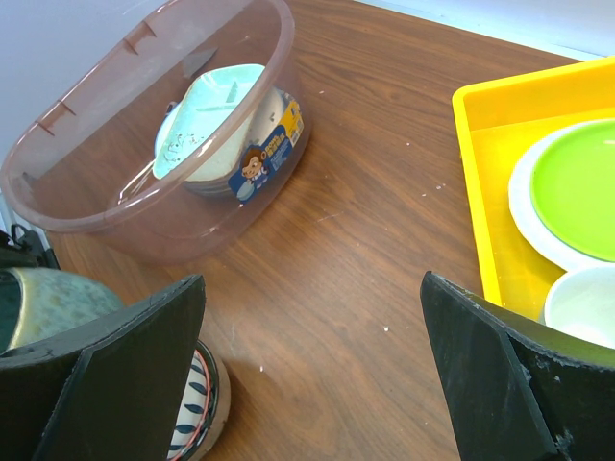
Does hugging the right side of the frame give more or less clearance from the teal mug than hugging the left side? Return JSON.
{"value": "more"}
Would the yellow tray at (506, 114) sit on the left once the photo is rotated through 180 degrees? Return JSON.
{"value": "yes"}
